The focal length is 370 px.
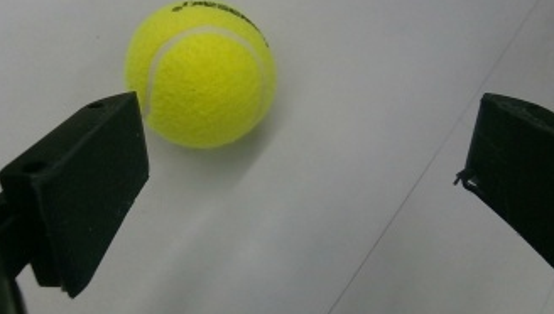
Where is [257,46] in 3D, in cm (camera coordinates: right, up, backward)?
(-0.8, 4.6, -15.2)

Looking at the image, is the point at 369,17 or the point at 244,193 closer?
the point at 244,193

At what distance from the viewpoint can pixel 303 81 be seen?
21.1 cm

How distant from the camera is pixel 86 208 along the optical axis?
2.87 inches

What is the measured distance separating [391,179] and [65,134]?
168mm

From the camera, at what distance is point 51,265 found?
0.224 feet

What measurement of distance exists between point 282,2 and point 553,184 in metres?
0.19

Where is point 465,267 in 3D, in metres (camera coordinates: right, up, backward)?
(0.101, -0.059, -0.197)

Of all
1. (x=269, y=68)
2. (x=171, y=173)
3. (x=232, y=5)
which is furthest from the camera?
(x=232, y=5)

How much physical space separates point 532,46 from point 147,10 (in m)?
0.25

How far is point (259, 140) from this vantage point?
198 mm

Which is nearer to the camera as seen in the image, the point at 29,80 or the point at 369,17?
the point at 29,80

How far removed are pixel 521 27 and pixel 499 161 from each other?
22.2cm

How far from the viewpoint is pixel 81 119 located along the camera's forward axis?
0.265 feet

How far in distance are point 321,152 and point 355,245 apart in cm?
5.2

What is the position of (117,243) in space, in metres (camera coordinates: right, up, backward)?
(-0.075, -0.041, -0.175)

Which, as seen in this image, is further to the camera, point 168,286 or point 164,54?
point 168,286

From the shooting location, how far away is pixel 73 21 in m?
0.20

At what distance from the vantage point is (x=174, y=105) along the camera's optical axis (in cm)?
14.3

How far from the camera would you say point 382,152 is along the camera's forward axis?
0.21 m

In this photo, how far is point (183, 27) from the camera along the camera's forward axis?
140 millimetres

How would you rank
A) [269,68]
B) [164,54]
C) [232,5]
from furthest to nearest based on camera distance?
[232,5] → [269,68] → [164,54]
